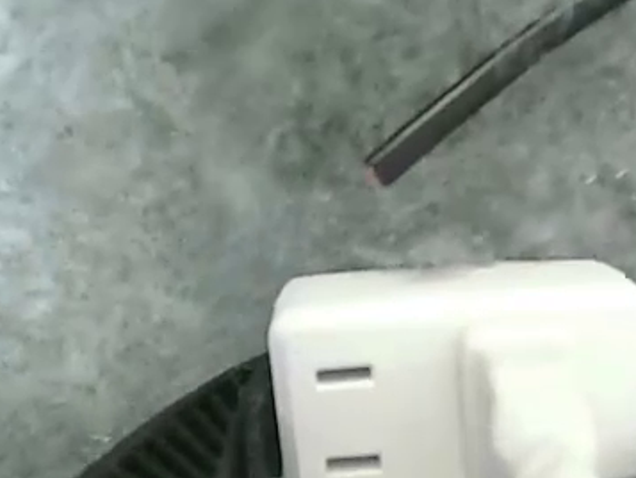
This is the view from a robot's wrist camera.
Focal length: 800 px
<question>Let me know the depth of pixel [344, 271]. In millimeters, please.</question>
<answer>115</answer>
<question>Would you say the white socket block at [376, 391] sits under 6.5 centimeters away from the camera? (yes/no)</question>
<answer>no</answer>
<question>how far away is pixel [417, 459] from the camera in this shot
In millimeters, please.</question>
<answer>105</answer>
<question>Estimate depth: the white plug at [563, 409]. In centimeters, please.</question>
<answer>9.3</answer>
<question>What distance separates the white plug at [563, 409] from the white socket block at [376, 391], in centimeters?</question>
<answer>2.3</answer>
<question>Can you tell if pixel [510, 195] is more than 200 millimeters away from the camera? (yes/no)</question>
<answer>no</answer>
